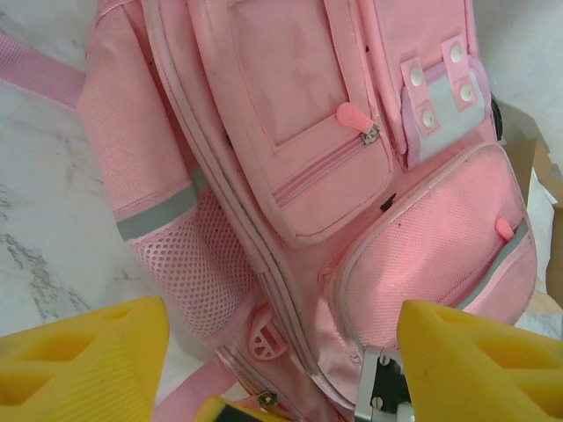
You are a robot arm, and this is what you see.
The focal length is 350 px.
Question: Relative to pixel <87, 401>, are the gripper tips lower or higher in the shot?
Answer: Higher

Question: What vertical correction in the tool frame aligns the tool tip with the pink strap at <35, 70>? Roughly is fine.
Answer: 5 cm up

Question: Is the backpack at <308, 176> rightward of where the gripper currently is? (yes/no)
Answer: Yes

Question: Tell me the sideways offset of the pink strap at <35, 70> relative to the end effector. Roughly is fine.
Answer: 14 cm left

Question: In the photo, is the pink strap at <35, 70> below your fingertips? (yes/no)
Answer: No

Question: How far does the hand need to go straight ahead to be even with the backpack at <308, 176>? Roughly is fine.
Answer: About 12 cm

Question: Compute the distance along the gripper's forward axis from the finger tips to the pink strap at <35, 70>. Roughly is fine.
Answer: About 13 cm

